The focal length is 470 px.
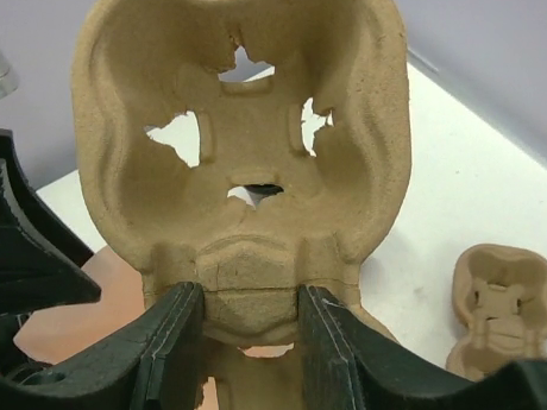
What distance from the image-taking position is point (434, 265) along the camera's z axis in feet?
1.95

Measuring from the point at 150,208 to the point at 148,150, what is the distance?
2.1 cm

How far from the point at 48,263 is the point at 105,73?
0.18 m

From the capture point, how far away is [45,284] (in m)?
0.30

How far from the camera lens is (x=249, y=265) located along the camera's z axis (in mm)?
149

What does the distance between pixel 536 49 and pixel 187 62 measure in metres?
0.58

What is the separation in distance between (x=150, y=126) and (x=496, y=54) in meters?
0.65

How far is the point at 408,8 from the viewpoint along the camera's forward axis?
0.80m

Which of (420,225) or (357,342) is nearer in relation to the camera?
(357,342)

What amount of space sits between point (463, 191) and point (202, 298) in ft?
1.90

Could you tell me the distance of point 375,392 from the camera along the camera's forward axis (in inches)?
2.54

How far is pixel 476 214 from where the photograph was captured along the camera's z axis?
627mm

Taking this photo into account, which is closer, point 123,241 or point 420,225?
point 123,241

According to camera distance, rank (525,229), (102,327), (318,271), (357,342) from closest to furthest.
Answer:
(357,342) < (318,271) < (102,327) < (525,229)

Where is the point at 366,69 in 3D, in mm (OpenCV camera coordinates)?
(30, -43, 152)

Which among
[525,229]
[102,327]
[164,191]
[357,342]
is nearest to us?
[357,342]

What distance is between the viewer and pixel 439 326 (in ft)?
1.81

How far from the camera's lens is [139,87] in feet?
0.56

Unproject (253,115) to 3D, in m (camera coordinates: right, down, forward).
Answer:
(-0.008, -0.037, 0.196)

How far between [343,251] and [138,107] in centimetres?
8.8

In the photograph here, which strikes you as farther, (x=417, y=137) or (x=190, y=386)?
(x=417, y=137)

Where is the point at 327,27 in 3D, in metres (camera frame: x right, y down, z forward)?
(0.019, -0.062, 0.166)

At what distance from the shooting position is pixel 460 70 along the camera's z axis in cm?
75.9
